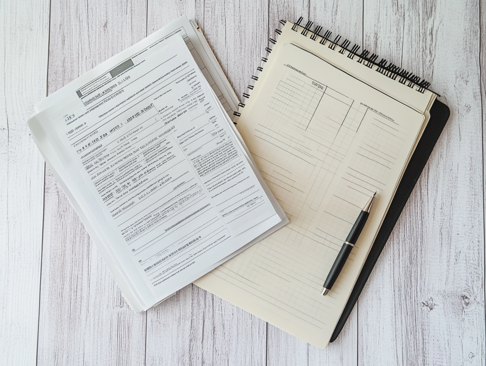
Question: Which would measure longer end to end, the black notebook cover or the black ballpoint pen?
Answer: the black notebook cover

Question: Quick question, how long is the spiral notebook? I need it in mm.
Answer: 359mm

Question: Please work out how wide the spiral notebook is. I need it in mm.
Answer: 195mm

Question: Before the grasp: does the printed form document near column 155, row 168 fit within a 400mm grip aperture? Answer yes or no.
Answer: yes

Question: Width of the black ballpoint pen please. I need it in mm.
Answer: 11mm

